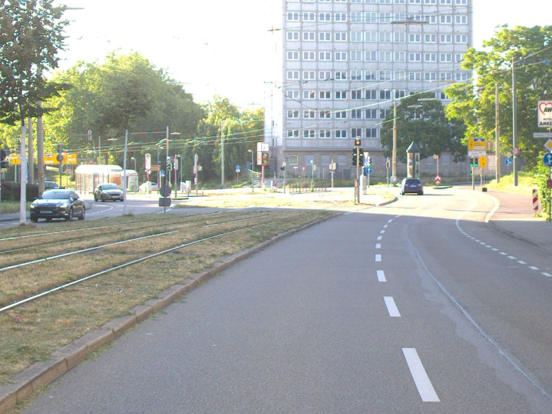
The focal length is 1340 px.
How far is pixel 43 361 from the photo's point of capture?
1024 centimetres

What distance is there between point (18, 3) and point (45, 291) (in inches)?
1135

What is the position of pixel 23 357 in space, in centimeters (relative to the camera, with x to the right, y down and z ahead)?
(-193, 114, 1023)

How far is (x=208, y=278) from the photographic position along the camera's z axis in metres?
19.8

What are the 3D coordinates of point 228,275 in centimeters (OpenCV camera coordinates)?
(-77, 111, 2200)

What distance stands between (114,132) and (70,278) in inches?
1548

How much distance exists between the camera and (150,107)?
56802mm

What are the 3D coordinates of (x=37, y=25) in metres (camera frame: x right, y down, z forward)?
(-7.64, -5.78, 42.74)

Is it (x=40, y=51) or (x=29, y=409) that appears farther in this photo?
(x=40, y=51)

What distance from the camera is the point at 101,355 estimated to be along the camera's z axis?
1145 cm

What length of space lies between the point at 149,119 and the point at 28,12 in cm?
1523

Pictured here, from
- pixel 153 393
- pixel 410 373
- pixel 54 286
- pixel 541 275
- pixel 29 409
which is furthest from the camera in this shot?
pixel 541 275

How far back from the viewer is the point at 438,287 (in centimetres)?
2053

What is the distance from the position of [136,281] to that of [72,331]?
611 cm

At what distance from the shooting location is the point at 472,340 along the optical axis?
13.2 metres

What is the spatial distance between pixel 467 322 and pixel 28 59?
28517 mm

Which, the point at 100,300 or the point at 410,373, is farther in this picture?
the point at 100,300

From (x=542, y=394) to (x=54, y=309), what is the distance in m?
6.15

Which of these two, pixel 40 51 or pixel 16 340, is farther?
pixel 40 51

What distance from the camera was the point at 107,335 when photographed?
12359 millimetres

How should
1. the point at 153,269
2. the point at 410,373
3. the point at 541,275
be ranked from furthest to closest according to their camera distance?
the point at 541,275, the point at 153,269, the point at 410,373

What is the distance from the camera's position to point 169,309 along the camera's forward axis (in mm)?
15765

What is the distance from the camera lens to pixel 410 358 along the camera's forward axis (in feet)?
38.5
